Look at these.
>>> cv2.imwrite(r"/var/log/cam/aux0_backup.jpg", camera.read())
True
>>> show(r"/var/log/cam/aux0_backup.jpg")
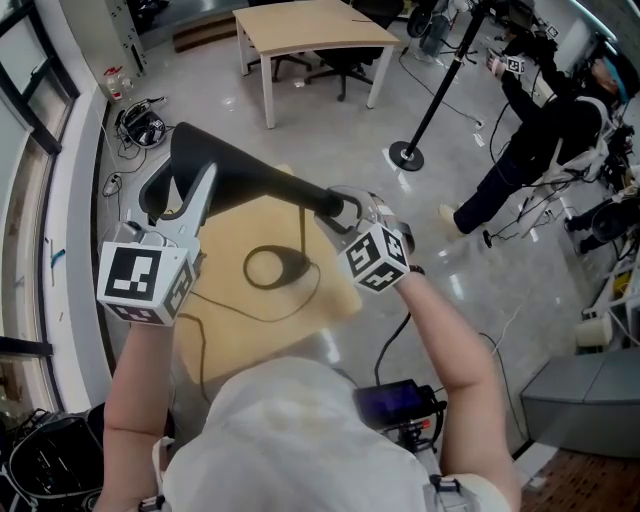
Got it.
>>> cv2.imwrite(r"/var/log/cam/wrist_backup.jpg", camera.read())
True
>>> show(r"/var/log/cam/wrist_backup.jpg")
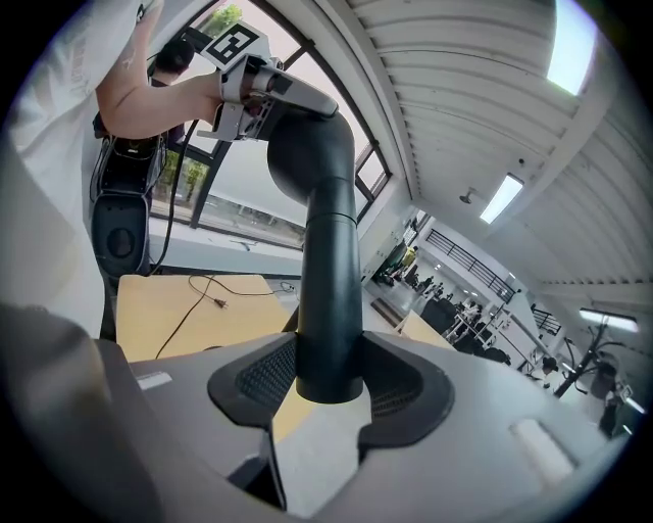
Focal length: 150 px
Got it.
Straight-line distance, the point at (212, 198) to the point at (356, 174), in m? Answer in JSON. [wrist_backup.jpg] {"value_m": 2.00}
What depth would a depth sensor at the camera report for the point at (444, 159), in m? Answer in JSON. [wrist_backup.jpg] {"value_m": 1.74}
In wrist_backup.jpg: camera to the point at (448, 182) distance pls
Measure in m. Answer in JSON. {"value_m": 2.13}
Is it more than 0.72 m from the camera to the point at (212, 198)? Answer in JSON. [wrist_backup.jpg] {"value": true}
